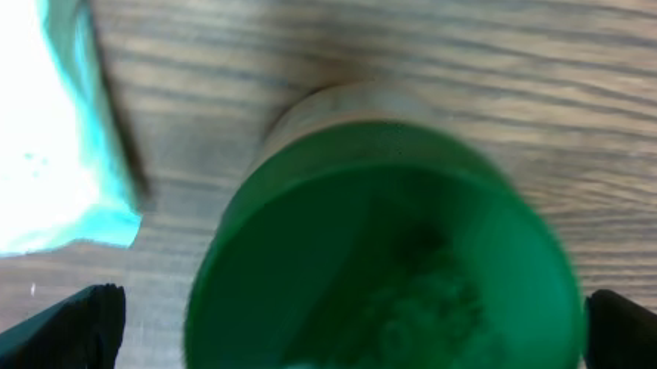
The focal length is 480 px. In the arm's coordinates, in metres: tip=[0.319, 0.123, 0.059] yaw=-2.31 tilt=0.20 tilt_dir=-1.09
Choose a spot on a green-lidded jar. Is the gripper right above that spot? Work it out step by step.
Green-lidded jar: pixel (386, 294)
Going straight down, the gripper lands at: (353, 312)
Error right in the image ≈ 0.003 m
Error up in the image ≈ 0.016 m
Image right, in the arm's axes = (cos(yaw), sin(yaw)) = (cos(-2.31), sin(-2.31)) = (-0.674, -0.739)
Image up, in the arm's axes = (-sin(yaw), cos(yaw)) = (0.739, -0.674)
Move = error right × image right + error up × image up = 0.003 × (-0.674, -0.739) + 0.016 × (0.739, -0.674) = (0.010, -0.013) m
New position = tip + move = (0.319, 0.123) + (0.010, -0.013) = (0.329, 0.110) m
Length of the move = √(0.010² + (-0.013)²) = 0.016 m
Lined up (within 0.02 m)? 0.016 < 0.02, so yes
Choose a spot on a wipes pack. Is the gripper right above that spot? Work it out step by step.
Wipes pack: pixel (9, 183)
Going straight down, the gripper lands at: (353, 312)
Error right in the image ≈ -0.096 m
Error up in the image ≈ 0.010 m
Image right, in the arm's axes = (cos(yaw), sin(yaw)) = (cos(-2.31), sin(-2.31)) = (-0.674, -0.739)
Image up, in the arm's axes = (-sin(yaw), cos(yaw)) = (0.739, -0.674)
Move = error right × image right + error up × image up = -0.096 × (-0.674, -0.739) + 0.010 × (0.739, -0.674) = (0.072, 0.064) m
New position = tip + move = (0.319, 0.123) + (0.072, 0.064) = (0.391, 0.187) m
Length of the move = √(0.072² + 0.064²) = 0.096 m
Lined up (within 0.02 m)? 0.096 ≥ 0.02, so no
